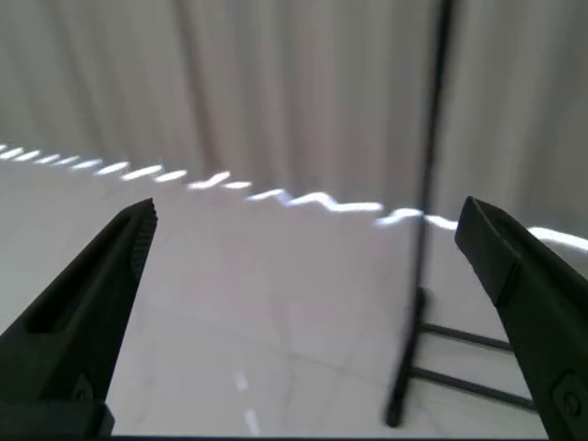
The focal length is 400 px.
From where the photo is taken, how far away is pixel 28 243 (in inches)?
57.80

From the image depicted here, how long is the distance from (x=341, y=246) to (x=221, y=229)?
0.44 m

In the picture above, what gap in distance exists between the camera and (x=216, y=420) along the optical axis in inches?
32.82

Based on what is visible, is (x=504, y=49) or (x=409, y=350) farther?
(x=504, y=49)

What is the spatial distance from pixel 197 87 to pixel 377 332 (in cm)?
115.7

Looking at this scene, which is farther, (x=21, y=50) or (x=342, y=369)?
(x=21, y=50)

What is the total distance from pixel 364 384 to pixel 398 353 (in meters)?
0.12

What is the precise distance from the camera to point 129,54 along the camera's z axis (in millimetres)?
1610

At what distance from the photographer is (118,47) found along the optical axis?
161.7 cm

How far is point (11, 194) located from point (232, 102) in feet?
3.88

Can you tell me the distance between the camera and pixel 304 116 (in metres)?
1.45

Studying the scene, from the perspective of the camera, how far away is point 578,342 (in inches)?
5.32

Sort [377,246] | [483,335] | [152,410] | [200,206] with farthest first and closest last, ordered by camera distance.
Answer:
[200,206] > [377,246] > [483,335] > [152,410]

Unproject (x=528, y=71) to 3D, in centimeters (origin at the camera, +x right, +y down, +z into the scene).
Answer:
(64.7, -41.1, 112.0)

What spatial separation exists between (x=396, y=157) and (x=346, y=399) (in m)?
0.82

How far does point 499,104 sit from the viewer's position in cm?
119.5

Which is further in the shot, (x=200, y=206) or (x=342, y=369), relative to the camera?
(x=200, y=206)

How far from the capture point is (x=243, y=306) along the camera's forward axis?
44.11 inches

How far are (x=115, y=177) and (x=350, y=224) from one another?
3.817 feet

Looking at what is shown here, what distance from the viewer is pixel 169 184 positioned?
175.7cm

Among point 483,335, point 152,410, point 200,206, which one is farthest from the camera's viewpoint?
point 200,206

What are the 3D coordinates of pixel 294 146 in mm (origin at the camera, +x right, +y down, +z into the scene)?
(4, -280, 1521)

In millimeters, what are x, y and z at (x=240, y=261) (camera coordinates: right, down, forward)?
(-172, 135, 1298)
